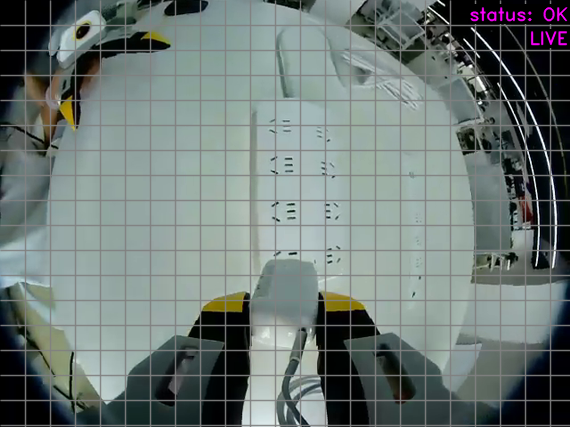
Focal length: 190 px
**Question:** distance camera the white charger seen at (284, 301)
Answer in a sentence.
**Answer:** From the lens, the white charger seen at (284, 301) is about 8.7 cm away.

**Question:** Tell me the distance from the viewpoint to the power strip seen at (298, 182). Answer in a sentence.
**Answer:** Relative to the camera, the power strip seen at (298, 182) sits at a depth of 18.3 cm.

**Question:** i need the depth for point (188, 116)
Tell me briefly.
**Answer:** The depth of point (188, 116) is 17.9 cm.

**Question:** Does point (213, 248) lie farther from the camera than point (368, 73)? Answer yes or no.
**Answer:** no

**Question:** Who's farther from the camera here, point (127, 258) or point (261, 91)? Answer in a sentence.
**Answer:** In terms of distance to the camera, between point (127, 258) and point (261, 91) the larger belongs to point (261, 91).

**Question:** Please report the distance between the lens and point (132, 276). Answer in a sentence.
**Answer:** Relative to the camera, point (132, 276) sits at a depth of 14.2 cm.

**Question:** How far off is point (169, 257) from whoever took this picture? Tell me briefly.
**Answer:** Point (169, 257) sits 16.0 cm from the camera.

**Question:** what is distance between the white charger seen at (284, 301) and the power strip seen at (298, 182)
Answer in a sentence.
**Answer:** distance from the white charger seen at (284, 301) to the power strip seen at (298, 182) is roughly 12.2 cm

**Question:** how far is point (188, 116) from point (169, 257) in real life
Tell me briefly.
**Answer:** The estimated distance from point (188, 116) to point (169, 257) is 15.9 cm.

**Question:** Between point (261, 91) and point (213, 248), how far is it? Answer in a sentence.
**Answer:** A string stretched from point (213, 248) to point (261, 91) would measure 20.7 cm.

